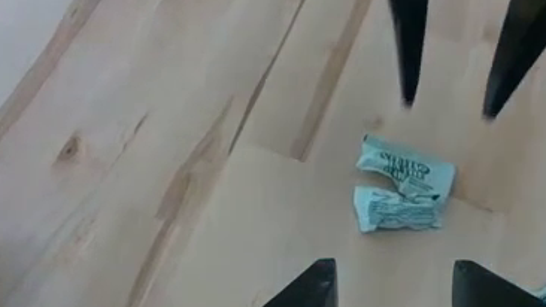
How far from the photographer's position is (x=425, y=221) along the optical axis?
277mm

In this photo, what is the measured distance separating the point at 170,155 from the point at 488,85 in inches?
7.22

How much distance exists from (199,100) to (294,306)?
248mm

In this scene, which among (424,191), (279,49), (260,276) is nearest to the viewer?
(260,276)

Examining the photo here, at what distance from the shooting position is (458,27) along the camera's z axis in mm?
352

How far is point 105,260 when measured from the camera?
269mm

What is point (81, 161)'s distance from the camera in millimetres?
295

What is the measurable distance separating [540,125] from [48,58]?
12.74 inches

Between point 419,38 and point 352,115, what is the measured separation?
0.10 metres

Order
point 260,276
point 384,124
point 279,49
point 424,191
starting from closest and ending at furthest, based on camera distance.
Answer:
point 260,276, point 424,191, point 384,124, point 279,49

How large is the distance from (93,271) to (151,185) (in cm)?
5.5

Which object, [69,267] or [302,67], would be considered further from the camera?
[302,67]

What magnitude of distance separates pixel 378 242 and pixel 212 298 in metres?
0.10

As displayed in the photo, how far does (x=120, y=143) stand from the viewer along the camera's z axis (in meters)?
0.30

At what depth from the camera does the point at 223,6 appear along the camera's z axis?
0.35 m

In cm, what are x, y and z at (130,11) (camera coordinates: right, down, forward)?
(-9.1, -9.3, 34.5)

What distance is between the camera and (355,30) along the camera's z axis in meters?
0.35

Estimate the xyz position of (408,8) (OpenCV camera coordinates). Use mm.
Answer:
(61, -66, 217)

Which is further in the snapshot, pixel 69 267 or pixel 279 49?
pixel 279 49

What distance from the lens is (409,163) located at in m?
0.29

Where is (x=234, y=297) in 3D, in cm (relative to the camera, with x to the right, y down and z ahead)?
(-2.0, 7.7, 26.0)

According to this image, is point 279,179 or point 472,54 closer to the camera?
point 279,179

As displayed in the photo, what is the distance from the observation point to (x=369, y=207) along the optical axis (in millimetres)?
275
